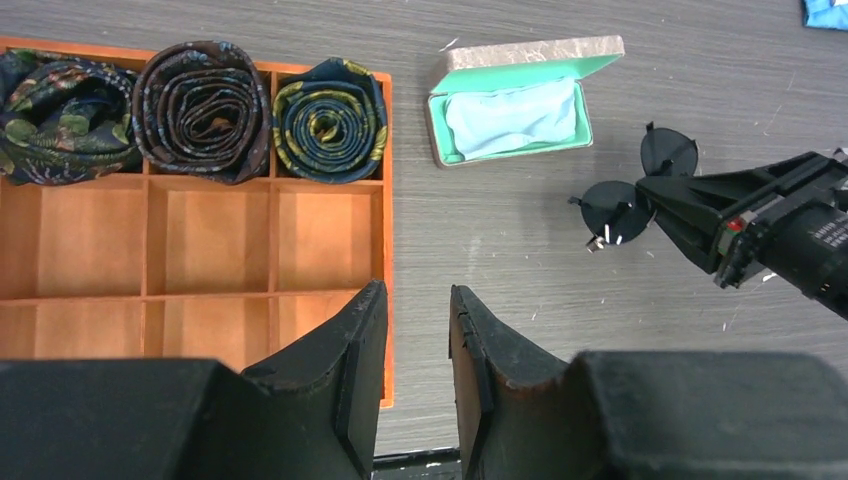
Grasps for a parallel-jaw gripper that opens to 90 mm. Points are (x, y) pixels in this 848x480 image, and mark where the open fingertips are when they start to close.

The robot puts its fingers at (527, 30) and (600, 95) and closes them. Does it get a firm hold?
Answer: Yes

